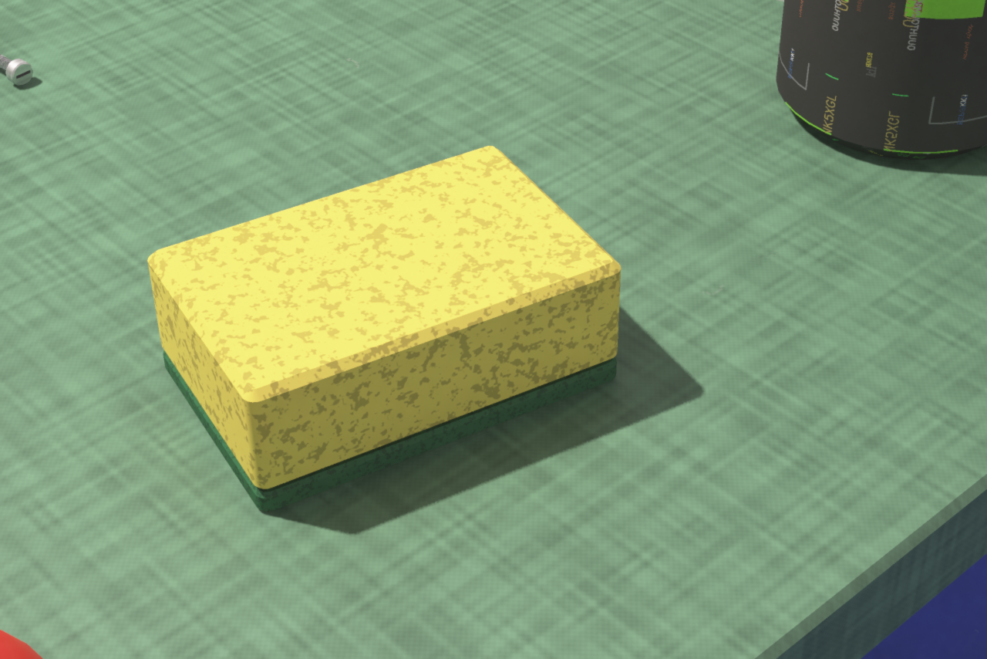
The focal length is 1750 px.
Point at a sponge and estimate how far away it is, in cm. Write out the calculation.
Pixel: (383, 322)
Endpoints: (182, 393), (590, 236)
Apparent span = sqrt((590 - 182)^2 + (393 - 236)^2) = 437 px
Real span: about 10.4 cm
Depth = focal length * real span / apparent span = 1750 * 10.4 / 437 = 41.6 cm
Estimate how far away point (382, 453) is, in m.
0.400
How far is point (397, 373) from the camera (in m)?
0.387
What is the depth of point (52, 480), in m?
0.401
